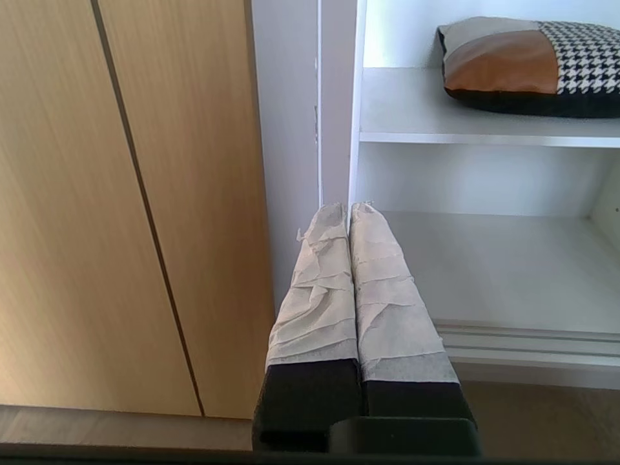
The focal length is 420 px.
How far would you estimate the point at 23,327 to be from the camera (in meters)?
0.745

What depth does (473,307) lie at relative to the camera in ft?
3.462

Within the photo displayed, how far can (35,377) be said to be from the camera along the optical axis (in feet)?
2.759

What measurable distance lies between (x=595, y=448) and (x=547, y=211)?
72.0cm

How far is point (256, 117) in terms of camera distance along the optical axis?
21.09 inches

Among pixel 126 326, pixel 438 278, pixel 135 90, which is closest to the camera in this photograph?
pixel 135 90

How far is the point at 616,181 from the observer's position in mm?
1171

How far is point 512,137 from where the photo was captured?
0.741m

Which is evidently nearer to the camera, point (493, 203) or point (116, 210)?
point (116, 210)

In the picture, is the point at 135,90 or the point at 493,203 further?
the point at 493,203

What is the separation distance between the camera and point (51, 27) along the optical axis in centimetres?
47.0

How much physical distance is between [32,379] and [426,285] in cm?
94.1

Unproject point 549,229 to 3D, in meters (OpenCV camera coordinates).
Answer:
(0.728, -0.009, 1.282)

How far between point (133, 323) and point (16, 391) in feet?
1.354

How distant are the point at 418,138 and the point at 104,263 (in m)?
0.582

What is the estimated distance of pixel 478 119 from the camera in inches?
32.32

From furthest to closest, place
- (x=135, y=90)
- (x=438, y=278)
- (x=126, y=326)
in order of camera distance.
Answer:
(x=438, y=278) → (x=126, y=326) → (x=135, y=90)

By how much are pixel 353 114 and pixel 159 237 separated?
351 millimetres

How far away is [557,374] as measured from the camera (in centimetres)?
95.8

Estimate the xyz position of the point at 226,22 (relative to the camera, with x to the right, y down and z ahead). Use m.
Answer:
(-0.092, -0.231, 0.462)

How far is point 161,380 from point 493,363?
720 millimetres

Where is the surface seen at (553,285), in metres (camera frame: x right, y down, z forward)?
(0.635, 0.138, 1.099)

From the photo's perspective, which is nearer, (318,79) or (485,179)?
(318,79)
